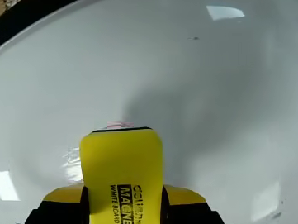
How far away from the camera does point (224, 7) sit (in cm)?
15.8

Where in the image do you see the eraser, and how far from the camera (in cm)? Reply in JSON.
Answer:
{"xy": [120, 186], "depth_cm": 9.1}

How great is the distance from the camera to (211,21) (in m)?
0.159

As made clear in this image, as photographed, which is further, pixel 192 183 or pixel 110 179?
pixel 192 183

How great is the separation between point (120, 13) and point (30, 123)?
0.161 m

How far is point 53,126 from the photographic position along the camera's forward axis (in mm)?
165

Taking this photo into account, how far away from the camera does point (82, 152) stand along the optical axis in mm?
90

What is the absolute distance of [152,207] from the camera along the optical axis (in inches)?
3.58

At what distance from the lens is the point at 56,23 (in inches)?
6.41

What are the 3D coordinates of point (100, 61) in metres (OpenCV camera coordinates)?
(-0.047, -0.050, 0.163)

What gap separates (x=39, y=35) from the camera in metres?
0.164

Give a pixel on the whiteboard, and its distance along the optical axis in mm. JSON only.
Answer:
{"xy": [203, 74], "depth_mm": 160}

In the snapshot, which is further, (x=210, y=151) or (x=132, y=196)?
(x=210, y=151)

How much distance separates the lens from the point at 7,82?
166 mm

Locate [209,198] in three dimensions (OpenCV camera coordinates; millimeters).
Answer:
(67, 90, 162)

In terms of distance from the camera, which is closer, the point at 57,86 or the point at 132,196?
the point at 132,196

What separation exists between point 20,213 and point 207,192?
253 mm

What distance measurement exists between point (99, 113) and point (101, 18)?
10.1cm

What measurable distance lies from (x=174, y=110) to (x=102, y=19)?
0.393 feet
